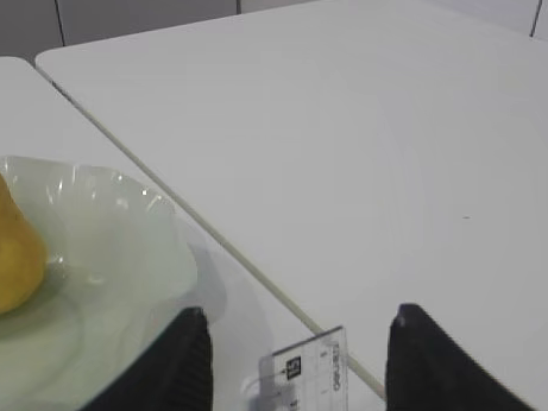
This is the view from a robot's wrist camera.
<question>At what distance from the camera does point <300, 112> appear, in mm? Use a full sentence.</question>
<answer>The estimated depth of point <300, 112> from the camera is 601 millimeters.</answer>
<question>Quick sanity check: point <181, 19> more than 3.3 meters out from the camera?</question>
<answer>no</answer>
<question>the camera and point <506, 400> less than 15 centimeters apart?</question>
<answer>yes</answer>
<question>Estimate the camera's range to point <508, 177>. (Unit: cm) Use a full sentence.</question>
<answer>From the lens, point <508, 177> is about 50.5 centimeters away.</answer>
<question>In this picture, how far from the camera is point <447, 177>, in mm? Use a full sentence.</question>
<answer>Point <447, 177> is at a depth of 503 millimeters.</answer>
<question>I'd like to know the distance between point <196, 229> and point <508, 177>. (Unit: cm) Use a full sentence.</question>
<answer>Taking depth into account, point <196, 229> and point <508, 177> are 27.5 centimeters apart.</answer>
